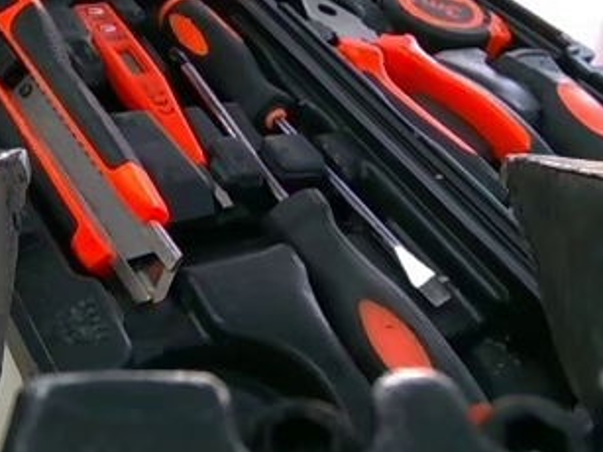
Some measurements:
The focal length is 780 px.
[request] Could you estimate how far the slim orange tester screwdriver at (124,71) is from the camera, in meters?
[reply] Close to 0.260 m.
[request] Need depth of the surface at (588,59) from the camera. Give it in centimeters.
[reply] 37.3 cm.
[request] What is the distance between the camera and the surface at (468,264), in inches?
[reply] It's 9.5 in away.
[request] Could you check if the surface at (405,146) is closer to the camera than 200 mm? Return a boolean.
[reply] false
